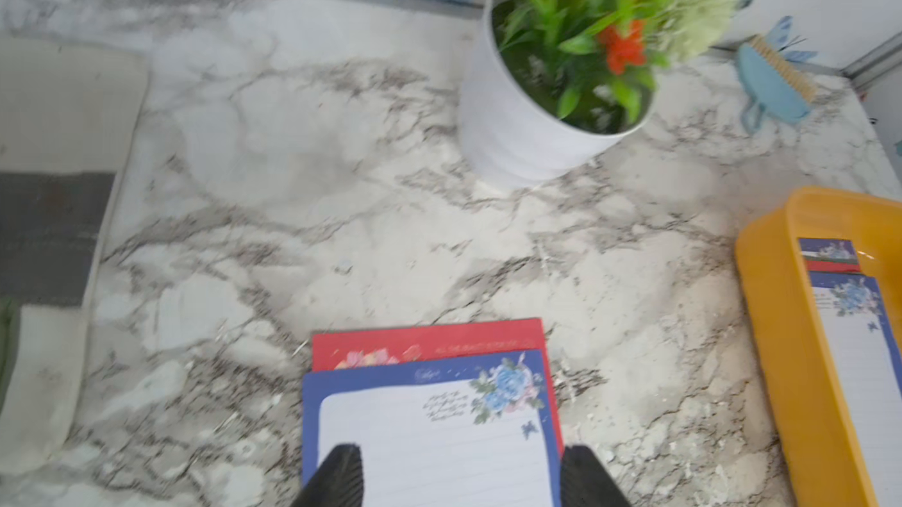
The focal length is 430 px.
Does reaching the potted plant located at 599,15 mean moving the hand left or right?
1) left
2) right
2
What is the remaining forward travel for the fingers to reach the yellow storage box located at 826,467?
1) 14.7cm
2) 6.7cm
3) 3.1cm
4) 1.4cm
1
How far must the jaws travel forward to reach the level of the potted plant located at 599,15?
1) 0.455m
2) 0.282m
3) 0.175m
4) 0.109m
3
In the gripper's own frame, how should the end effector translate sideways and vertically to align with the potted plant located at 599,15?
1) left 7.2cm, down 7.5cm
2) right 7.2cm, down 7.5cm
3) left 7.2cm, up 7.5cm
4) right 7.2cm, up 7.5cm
4
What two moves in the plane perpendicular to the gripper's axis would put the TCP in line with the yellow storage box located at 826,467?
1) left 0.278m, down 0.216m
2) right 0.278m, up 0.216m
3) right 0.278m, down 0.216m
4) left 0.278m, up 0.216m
3
